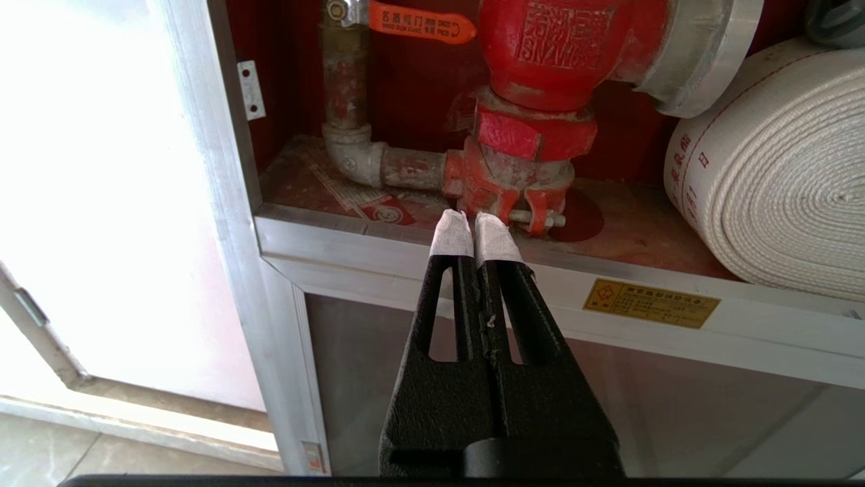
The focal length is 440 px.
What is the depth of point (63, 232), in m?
0.72
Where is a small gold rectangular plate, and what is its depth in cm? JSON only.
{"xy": [651, 303], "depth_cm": 33.4}
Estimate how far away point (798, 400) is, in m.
0.38
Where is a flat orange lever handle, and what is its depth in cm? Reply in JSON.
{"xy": [419, 24], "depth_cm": 28.1}
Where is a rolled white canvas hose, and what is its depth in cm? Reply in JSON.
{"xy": [777, 182], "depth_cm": 29.9}
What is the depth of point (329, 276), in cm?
36.9
